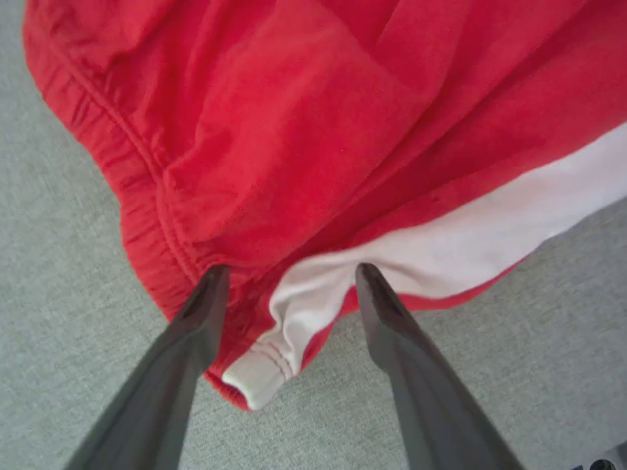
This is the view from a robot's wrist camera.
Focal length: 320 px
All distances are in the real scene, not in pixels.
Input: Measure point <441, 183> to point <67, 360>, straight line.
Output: roughly 7.6 in
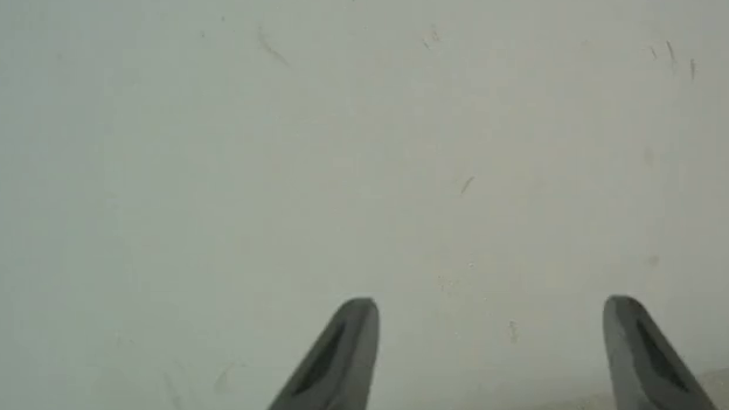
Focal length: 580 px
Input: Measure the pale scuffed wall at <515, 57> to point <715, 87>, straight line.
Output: roughly 6.6 in
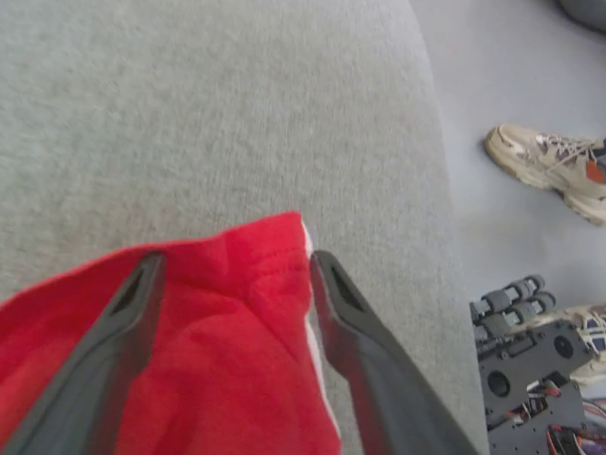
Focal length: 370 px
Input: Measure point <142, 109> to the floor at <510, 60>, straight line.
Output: roughly 44.3 in
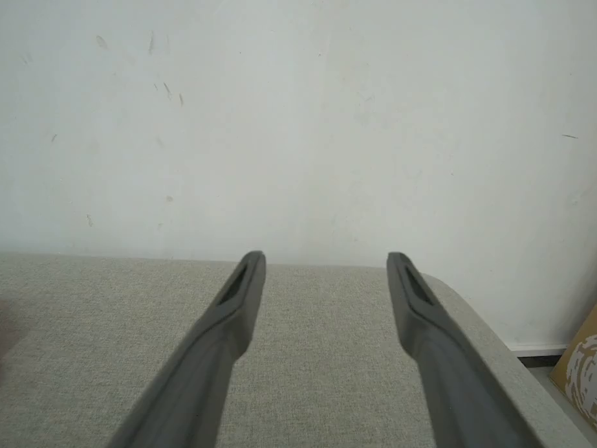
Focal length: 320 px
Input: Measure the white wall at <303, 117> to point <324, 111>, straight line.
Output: roughly 1.3 in
